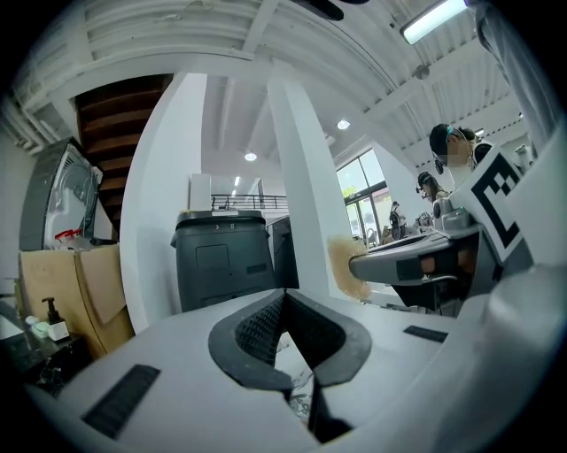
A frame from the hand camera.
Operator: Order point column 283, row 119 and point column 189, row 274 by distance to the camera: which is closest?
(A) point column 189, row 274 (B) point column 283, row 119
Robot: (A)
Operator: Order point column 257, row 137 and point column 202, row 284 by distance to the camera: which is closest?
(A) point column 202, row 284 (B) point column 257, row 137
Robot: (A)
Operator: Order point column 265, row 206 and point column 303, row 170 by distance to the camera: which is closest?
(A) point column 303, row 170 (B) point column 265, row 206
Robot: (A)
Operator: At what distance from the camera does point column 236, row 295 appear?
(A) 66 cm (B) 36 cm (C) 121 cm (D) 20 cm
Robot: (A)
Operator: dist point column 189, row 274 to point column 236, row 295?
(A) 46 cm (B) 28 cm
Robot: (B)
